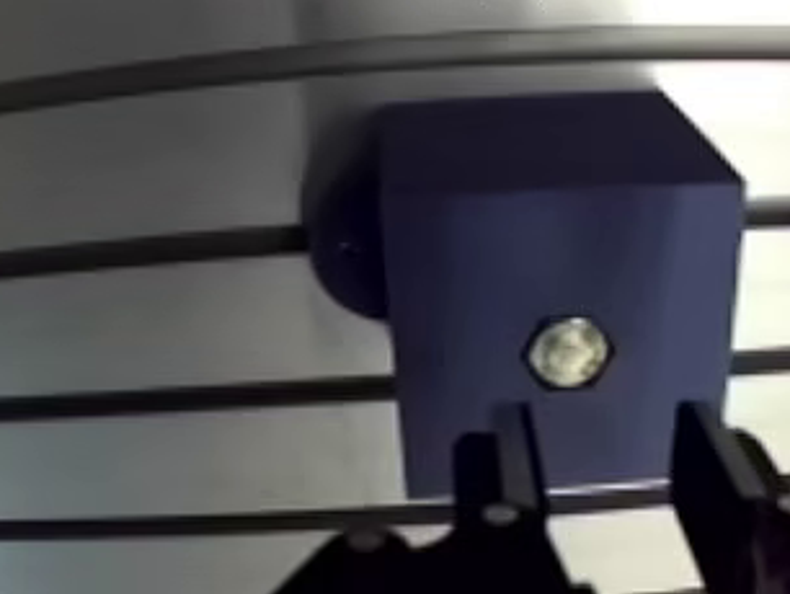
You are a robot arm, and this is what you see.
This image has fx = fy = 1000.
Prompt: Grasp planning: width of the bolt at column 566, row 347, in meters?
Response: 0.016 meters

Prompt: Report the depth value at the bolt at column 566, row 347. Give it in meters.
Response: 0.208 meters

